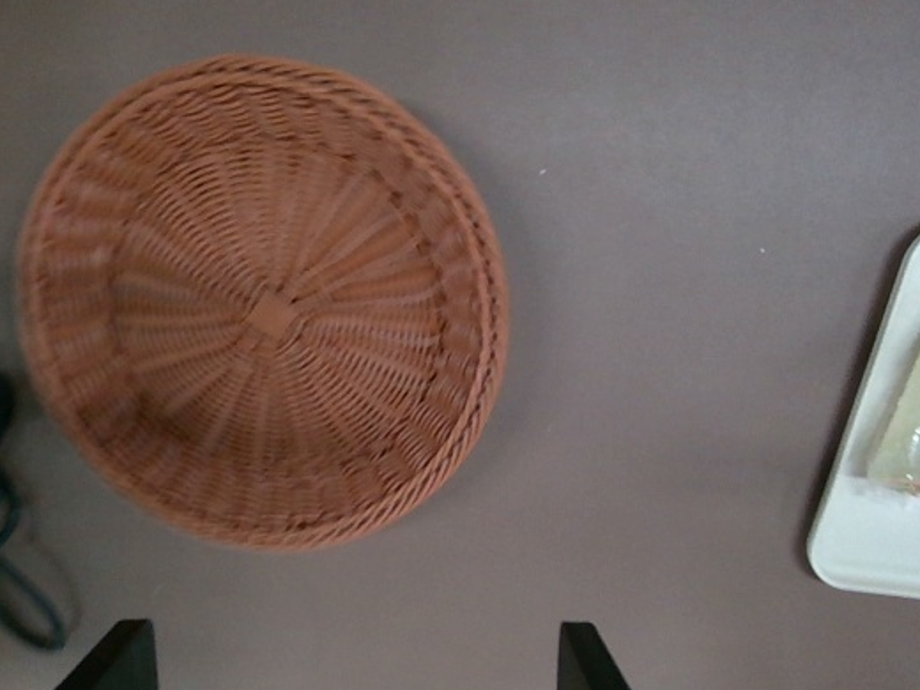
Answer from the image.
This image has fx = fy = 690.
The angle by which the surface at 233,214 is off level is 3°.
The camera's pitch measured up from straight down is 12°.
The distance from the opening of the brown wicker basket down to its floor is 4.4 centimetres.
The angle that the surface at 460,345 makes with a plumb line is 31°.
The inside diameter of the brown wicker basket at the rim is 27.3 centimetres.
